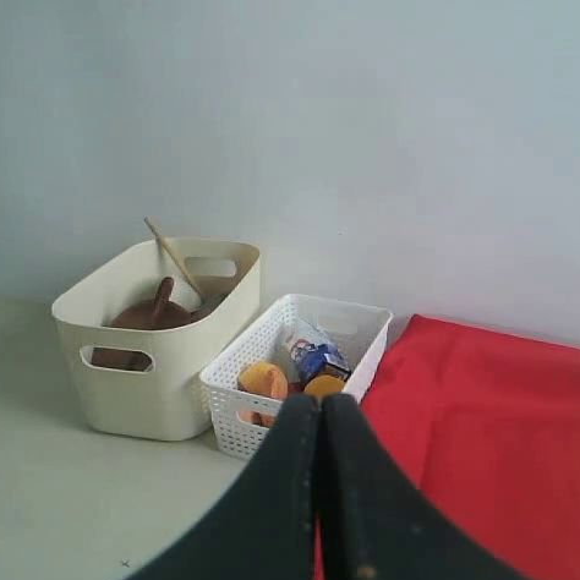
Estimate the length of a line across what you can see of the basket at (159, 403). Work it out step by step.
True span ≈ 16.9 cm
Opposite edges: (57, 327), (225, 343)
Span in pixels = sqrt((225 - 57)^2 + (343 - 327)^2) = 169 px
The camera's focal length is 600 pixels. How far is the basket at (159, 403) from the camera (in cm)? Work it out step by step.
Depth = focal length * true span / span in pixels = 600 * 16.9 / 169 = 60.0 cm
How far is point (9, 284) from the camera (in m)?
0.98
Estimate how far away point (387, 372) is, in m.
0.69
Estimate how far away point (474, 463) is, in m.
0.59
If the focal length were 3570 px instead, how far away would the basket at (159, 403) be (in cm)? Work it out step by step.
Depth = focal length * true span / span in pixels = 3570 * 16.9 / 169 = 357.0 cm
